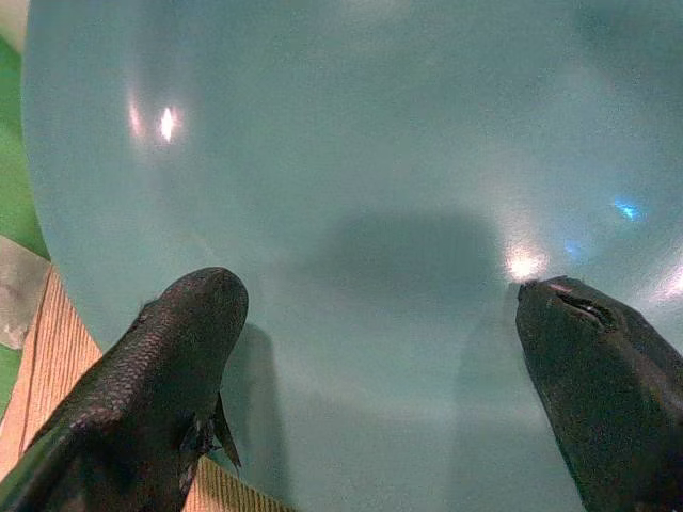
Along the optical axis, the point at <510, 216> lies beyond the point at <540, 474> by 20mm.
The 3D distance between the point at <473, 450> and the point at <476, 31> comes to 100mm.
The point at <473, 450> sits 94mm from the camera.
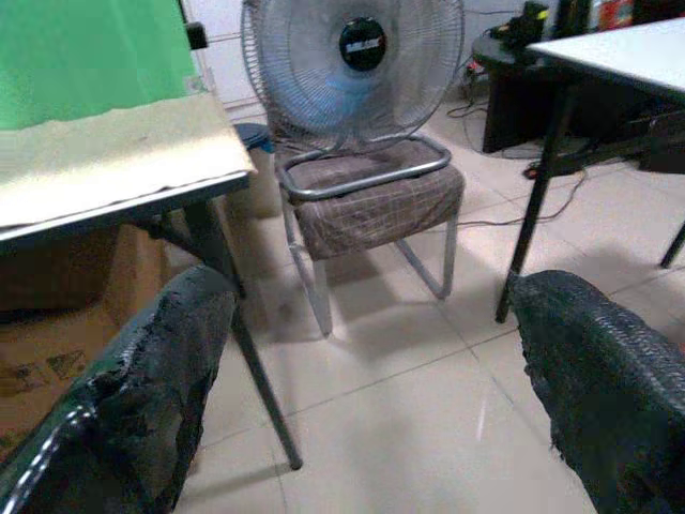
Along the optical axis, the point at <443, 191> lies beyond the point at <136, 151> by 425mm.
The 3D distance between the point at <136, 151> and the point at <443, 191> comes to 637mm.
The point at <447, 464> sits 853mm from the camera.
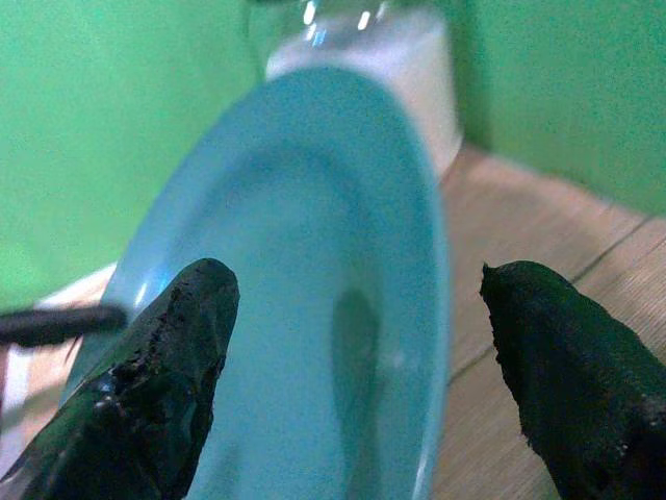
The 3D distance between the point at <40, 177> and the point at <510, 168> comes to 299mm.
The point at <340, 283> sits 138mm from the camera.
